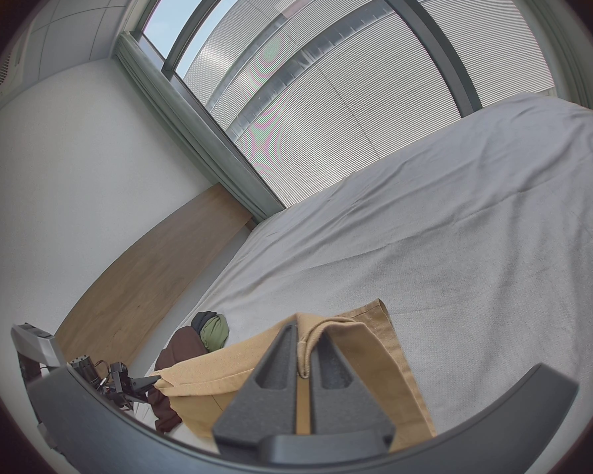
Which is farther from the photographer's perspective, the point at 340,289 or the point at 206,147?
the point at 206,147

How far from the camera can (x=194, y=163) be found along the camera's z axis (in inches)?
47.77

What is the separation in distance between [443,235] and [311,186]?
0.997 metres

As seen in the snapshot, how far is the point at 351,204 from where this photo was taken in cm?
57.3

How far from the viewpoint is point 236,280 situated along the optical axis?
0.720 meters

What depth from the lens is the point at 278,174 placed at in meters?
1.194

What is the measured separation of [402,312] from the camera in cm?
20.2

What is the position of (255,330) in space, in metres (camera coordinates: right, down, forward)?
(-0.102, 0.228, 0.385)

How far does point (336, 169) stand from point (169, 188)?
1.161 m

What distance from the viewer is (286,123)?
95.5 centimetres

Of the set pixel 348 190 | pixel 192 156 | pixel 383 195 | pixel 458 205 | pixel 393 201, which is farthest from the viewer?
pixel 192 156

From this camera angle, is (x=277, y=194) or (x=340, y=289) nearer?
(x=340, y=289)

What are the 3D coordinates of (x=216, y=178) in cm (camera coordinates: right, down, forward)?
(-62.1, -44.7, 122.2)

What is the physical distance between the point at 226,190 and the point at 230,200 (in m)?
0.089

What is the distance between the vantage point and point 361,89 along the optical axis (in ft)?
2.314

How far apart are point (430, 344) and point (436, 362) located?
0.023 metres

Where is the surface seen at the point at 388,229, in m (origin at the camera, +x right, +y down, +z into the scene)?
(0.204, -0.016, 0.350)

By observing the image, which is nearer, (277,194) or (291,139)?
(291,139)

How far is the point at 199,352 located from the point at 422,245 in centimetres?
61.4

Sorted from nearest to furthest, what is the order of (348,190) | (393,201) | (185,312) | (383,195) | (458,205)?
1. (458,205)
2. (393,201)
3. (383,195)
4. (348,190)
5. (185,312)

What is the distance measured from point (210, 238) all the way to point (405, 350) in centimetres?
116.1

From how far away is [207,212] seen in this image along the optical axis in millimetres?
1127

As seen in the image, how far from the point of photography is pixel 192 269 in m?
0.927
